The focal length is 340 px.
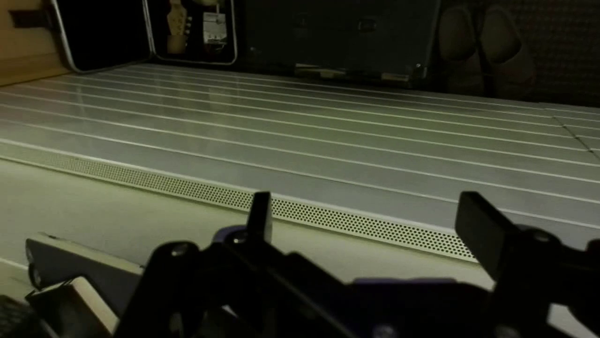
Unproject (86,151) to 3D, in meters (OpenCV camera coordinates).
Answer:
(-0.370, -0.031, 0.593)

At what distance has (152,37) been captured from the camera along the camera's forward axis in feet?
4.56

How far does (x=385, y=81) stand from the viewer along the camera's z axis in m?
1.11

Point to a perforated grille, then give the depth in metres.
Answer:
[351, 223], 0.460 metres

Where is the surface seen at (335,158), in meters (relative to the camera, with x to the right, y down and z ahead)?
(0.059, -0.020, 0.608)

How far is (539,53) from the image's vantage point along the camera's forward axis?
1054 mm

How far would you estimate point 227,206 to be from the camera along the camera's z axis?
1.674 feet

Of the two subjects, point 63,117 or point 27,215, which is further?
point 63,117

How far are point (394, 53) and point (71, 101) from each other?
31.52 inches

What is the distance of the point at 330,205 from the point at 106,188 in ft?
1.18

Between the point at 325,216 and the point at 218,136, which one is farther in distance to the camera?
the point at 218,136

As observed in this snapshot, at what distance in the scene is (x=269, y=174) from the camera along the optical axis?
1.785ft

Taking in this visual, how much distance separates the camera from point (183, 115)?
31.03 inches

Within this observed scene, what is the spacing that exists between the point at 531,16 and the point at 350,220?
0.99 meters

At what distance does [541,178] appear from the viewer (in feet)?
1.84

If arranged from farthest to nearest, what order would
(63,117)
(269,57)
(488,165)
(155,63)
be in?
(155,63) → (269,57) → (63,117) → (488,165)

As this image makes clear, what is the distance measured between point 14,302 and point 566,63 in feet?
4.59

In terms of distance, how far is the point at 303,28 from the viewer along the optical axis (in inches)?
33.67
